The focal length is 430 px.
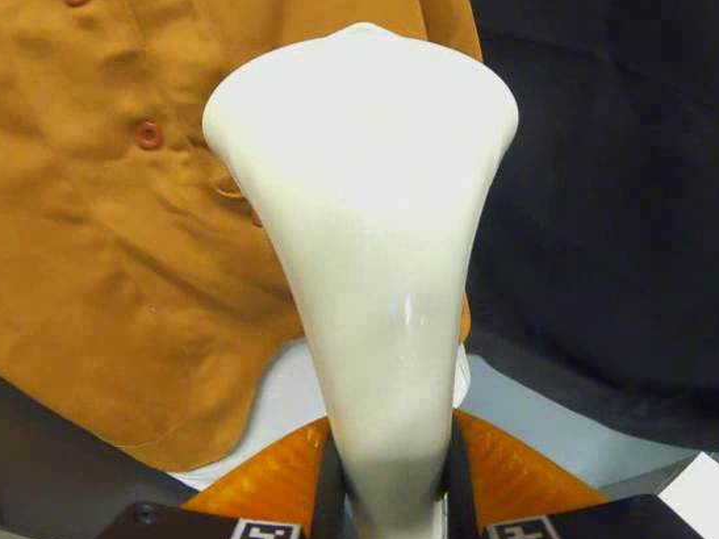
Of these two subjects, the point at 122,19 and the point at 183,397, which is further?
the point at 183,397

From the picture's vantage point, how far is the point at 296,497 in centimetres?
9.1

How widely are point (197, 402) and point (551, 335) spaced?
85.5 cm

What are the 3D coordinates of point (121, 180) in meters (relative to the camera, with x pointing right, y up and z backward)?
(-0.115, 0.046, -0.179)

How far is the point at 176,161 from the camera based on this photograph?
186 millimetres

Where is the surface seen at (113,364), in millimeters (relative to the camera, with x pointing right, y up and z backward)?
(-129, -59, -194)

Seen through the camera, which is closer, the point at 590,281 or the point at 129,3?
the point at 129,3

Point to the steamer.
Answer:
(368, 246)

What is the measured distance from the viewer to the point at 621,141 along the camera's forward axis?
0.493 meters

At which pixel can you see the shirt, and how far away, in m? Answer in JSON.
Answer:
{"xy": [72, 141], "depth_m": 0.159}

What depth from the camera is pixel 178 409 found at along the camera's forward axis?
228mm

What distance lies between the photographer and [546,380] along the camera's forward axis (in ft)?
2.956

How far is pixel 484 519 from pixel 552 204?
692mm

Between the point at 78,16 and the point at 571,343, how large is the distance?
3.275 ft

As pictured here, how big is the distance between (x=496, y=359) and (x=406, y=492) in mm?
924

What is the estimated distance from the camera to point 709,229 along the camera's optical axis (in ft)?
1.479

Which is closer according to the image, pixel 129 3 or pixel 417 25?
pixel 129 3

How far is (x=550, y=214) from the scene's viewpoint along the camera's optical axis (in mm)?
690

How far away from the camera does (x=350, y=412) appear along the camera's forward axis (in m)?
0.111
